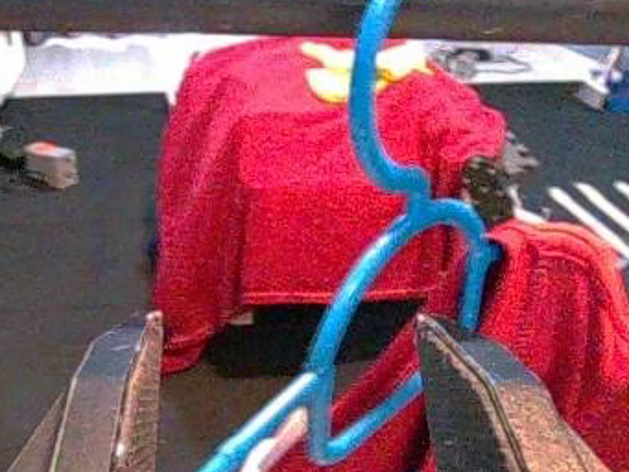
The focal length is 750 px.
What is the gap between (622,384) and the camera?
16.5 centimetres

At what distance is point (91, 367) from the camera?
8.7 cm

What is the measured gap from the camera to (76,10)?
6.12 inches

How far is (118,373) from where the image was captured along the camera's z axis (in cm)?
8.7

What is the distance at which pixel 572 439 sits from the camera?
84mm

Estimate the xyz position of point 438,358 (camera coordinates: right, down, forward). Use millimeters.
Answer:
(16, 16, 103)

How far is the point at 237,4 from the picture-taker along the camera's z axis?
0.516ft

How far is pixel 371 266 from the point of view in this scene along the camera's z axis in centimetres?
16.0

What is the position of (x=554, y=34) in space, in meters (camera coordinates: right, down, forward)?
(0.053, -0.045, 0.175)

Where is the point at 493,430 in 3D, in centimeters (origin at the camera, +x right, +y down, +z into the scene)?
(1.9, 2.1, 8.5)

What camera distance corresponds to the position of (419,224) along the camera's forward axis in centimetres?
16.3

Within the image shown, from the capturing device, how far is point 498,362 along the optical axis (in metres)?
0.10
